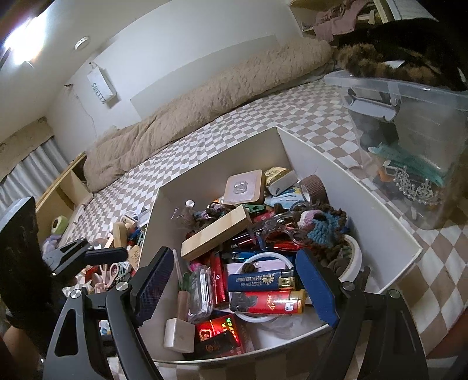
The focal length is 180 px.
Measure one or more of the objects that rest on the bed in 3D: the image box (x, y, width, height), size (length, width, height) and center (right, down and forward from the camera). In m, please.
white box: [163, 318, 32, 35]; [0.041, 0.028, 0.081]; [-0.055, 0.185, 0.165] m

